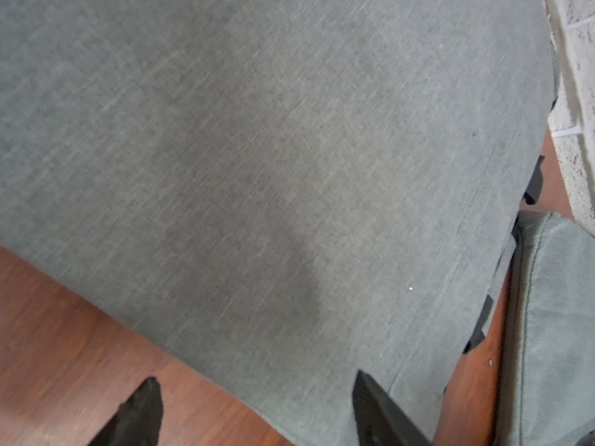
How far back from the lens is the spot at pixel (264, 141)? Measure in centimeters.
11.3 cm from the camera.

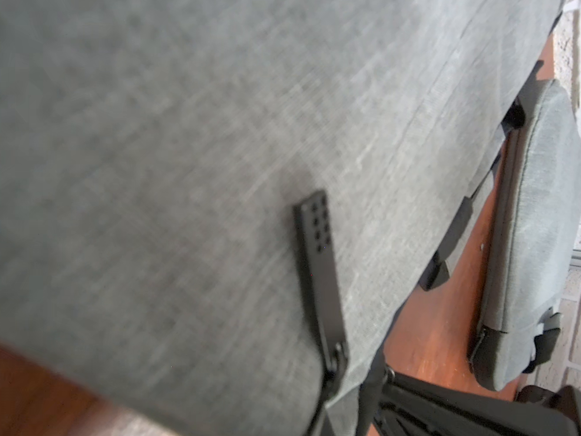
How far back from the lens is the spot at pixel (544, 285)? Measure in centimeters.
32.4 cm from the camera.

